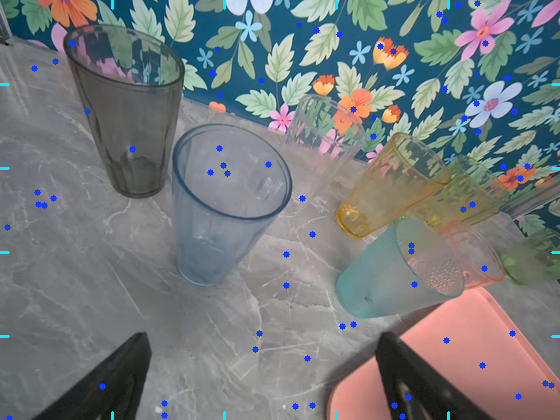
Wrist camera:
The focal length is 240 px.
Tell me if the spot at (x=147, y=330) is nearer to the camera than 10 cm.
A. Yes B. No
B
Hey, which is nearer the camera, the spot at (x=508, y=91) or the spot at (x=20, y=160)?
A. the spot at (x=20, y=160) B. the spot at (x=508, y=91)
A
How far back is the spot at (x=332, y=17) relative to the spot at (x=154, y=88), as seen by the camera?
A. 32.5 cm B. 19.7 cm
B
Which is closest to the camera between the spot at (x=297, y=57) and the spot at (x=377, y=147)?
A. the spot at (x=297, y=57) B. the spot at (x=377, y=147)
A
